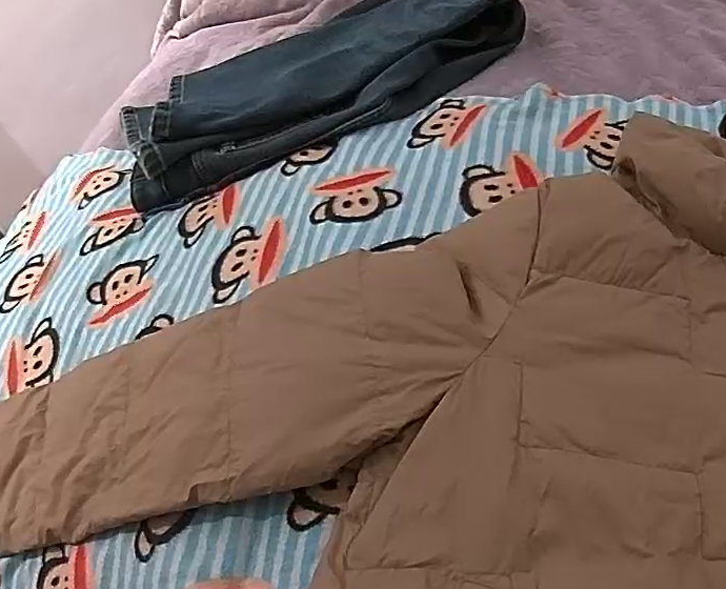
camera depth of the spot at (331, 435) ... 36.5 cm
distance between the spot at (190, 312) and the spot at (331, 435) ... 21.3 cm
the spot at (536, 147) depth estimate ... 53.3 cm
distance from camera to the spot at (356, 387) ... 38.1 cm
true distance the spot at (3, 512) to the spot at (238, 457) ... 23.1 cm
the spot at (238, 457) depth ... 38.0 cm
